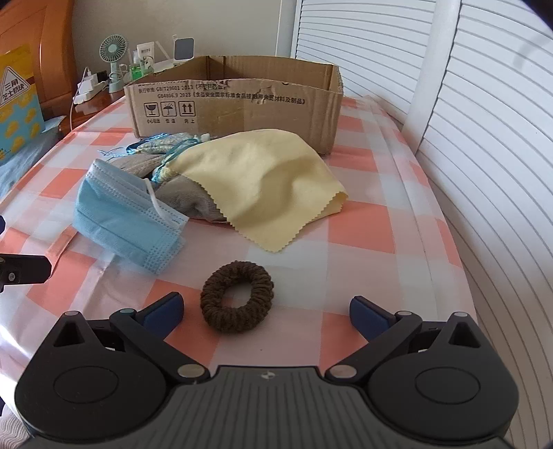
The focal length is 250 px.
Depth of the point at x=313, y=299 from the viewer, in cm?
15.6cm
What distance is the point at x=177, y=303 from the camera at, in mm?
123mm
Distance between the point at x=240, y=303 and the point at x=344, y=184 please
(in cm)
15.7cm
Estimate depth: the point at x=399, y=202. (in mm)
227mm
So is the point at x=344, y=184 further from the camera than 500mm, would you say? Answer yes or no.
No
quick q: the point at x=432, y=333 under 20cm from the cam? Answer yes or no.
Yes
